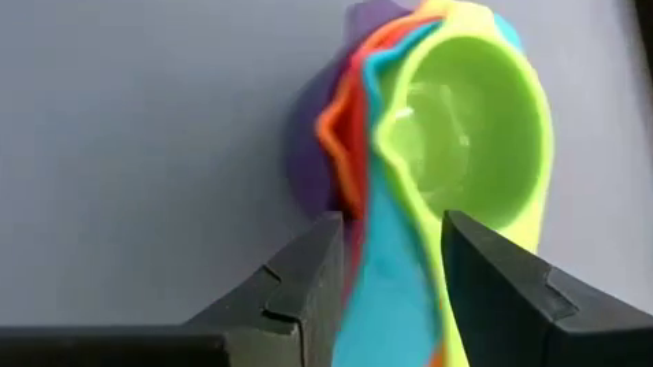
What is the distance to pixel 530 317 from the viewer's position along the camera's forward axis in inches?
2.56

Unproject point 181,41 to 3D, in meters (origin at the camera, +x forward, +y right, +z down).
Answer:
(0.169, -0.054, -0.053)

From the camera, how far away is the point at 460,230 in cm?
9.2

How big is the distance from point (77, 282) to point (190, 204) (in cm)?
4.3

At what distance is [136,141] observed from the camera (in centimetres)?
16.2

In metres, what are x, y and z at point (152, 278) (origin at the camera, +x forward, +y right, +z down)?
(0.162, -0.060, 0.033)

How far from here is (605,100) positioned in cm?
26.5

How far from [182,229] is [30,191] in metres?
0.048

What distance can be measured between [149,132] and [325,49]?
0.079 metres

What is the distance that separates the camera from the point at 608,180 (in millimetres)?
261

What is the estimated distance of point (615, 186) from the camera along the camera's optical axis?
263mm

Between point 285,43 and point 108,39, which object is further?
point 285,43

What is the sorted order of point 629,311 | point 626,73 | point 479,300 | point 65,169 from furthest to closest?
point 626,73 → point 65,169 → point 479,300 → point 629,311

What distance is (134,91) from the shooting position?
16.3 cm

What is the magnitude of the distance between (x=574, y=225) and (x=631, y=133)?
0.274 feet

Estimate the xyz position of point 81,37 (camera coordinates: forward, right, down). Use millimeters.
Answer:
(157, -84, -50)

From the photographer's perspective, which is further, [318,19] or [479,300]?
[318,19]

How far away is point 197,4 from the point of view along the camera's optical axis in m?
0.172

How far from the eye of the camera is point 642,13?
281 millimetres

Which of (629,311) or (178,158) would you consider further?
(178,158)

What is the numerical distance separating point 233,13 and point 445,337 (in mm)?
141

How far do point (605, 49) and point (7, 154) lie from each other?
312 mm

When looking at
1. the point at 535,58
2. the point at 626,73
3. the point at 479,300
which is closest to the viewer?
the point at 479,300
